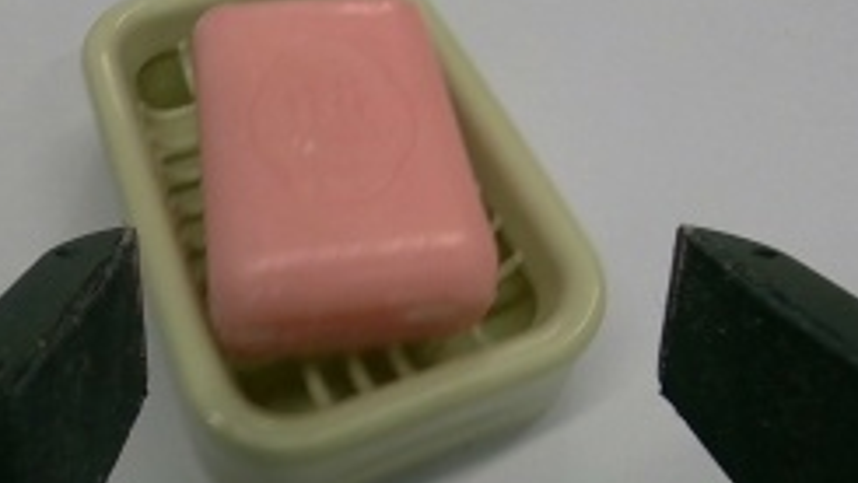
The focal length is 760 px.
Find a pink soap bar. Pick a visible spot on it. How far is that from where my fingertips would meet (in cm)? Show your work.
Where the fingertips would meet: at (387, 281), depth ≈ 11.4 cm
Pink soap bar: at (351, 232), depth ≈ 13.7 cm
Forward = object depth - fingertip depth = 13.7 - 11.4 = 2.3 cm
Right of the fingertips ≈ -0.4 cm
Down from the fingertips ≈ -0.7 cm
Straight-line distance = √(forward² + right² + down²) = √(2.3² + (-0.4)² + (-0.7)²) = 2.4 cm
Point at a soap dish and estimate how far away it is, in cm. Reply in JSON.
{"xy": [313, 425], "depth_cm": 13.2}
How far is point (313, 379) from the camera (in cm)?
14.4
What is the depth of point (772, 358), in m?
0.080
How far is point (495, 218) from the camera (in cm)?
16.8
